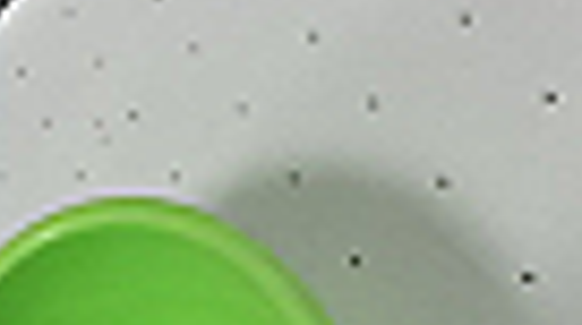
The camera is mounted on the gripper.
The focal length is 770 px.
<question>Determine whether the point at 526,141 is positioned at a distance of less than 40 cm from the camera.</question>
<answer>yep</answer>
